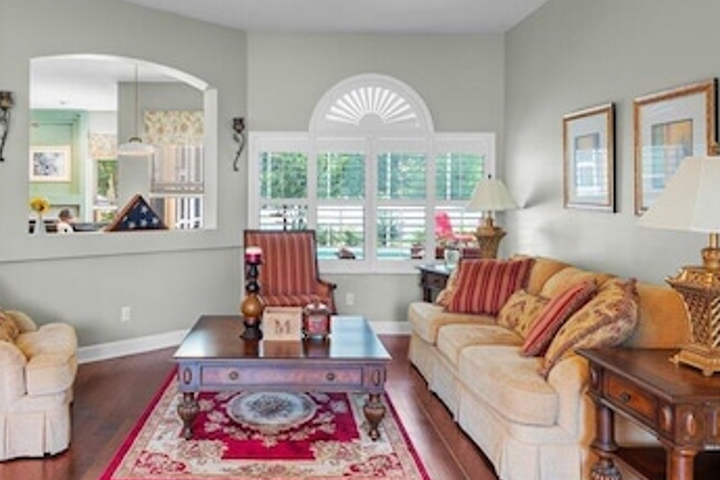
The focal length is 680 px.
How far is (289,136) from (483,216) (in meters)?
2.02

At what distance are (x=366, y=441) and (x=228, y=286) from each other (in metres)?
2.95

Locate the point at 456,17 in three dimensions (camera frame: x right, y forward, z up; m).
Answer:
(0.83, 6.05, 1.98)

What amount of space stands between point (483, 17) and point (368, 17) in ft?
3.34

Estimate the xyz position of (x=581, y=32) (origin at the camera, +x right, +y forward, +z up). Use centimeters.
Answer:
(157, 502, 150)

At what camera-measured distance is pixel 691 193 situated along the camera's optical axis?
2.76 meters

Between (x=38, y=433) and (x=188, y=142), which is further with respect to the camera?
(x=188, y=142)

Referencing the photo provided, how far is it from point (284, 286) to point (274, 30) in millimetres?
2466

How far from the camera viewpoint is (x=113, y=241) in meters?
5.47

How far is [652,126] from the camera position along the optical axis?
4.09 m

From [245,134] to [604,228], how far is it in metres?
3.31

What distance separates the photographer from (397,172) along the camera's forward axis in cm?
679

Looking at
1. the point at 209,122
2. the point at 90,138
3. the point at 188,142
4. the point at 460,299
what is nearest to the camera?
the point at 460,299

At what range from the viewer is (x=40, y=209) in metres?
5.80

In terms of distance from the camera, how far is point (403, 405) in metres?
4.55

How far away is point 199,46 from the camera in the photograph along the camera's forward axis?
237 inches

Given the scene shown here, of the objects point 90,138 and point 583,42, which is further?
point 90,138

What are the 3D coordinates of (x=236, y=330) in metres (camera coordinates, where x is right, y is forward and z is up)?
(-0.78, 4.27, -0.56)

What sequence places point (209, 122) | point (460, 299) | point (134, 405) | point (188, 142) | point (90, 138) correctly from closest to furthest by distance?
1. point (134, 405)
2. point (460, 299)
3. point (209, 122)
4. point (188, 142)
5. point (90, 138)

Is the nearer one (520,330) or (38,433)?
(38,433)

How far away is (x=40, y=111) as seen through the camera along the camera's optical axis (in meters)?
11.2

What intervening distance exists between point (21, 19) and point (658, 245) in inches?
179

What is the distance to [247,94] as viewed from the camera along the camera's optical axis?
6452 millimetres
